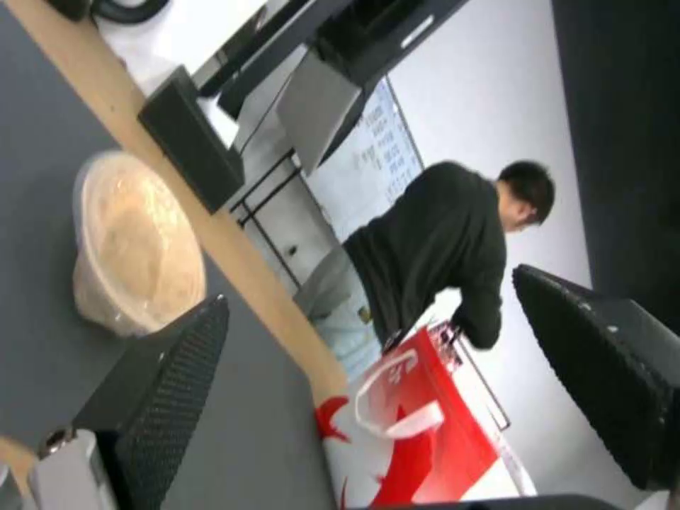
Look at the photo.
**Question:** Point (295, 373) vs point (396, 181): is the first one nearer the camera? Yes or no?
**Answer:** yes

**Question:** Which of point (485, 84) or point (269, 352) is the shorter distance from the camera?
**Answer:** point (269, 352)

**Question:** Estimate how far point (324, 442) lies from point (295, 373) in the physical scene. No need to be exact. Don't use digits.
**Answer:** five inches

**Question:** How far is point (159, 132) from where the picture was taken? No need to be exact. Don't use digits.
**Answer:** twenty-six inches

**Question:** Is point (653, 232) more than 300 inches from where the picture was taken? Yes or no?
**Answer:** no

